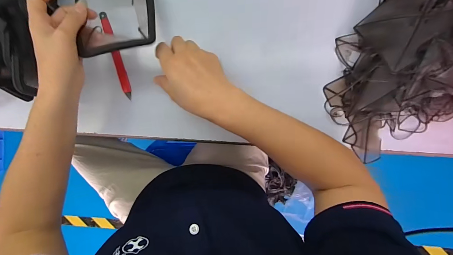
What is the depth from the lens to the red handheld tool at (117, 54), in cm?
38.7
